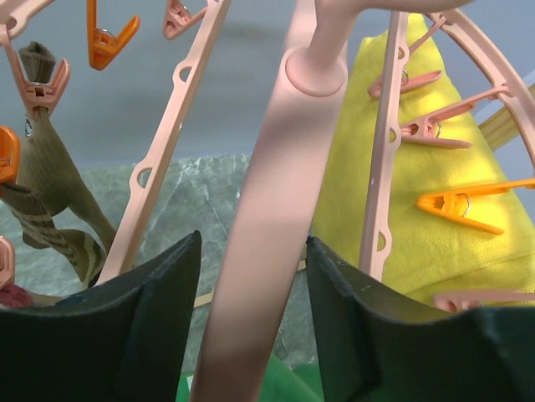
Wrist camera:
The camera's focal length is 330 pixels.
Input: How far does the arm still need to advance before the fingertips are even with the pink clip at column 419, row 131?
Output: Roughly 12.7 centimetres.
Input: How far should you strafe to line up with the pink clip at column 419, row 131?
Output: Right 12.5 centimetres.
